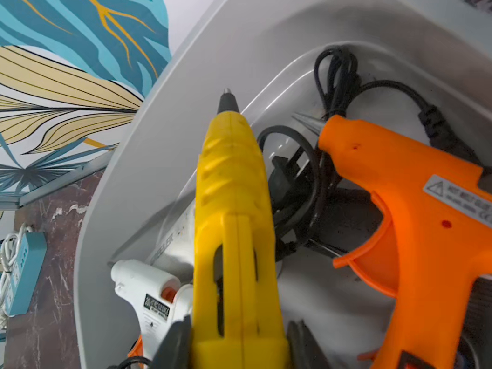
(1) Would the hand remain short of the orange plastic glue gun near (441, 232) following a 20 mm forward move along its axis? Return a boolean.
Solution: True
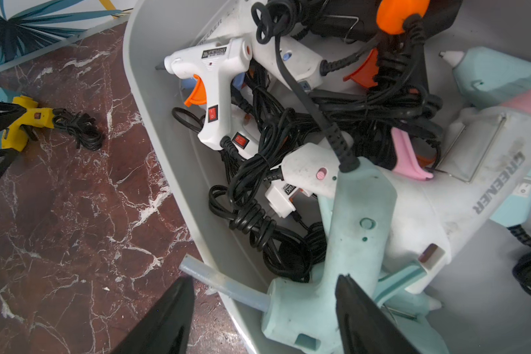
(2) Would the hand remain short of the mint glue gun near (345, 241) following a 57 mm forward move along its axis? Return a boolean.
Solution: False
